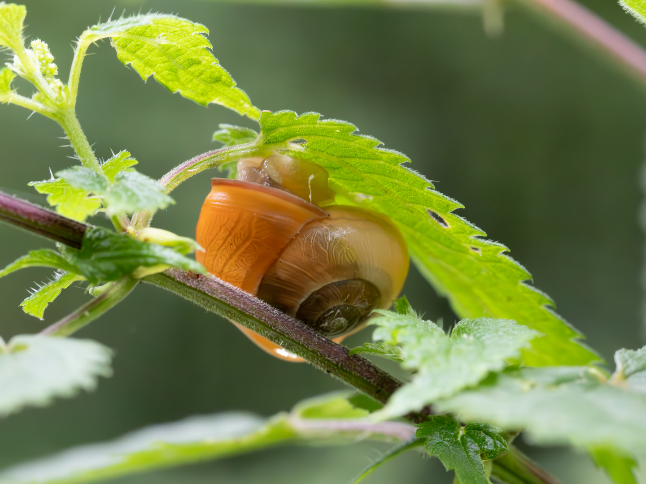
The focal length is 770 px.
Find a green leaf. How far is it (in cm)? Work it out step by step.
Location: (428, 230)
Endpoints: (265, 111), (588, 361)
Apparent size = √((588 − 265)² + (361 − 111)²) = 408 px
Real size ≈ 3.8 cm
Distance from the camera = focal length × real size / apparent size = 770 × 3.8 / 408 = 7.2 cm
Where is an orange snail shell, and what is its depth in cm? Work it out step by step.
Location: (300, 251)
Endpoints: (202, 208), (395, 296)
Apparent size = √((395 − 202)² + (296 − 208)²) = 212 px
Real size ≈ 2.0 cm
Distance from the camera = focal length × real size / apparent size = 770 × 2.0 / 212 = 7.3 cm
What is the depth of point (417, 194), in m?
0.069
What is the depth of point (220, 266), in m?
0.073
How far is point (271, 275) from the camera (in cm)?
7.4
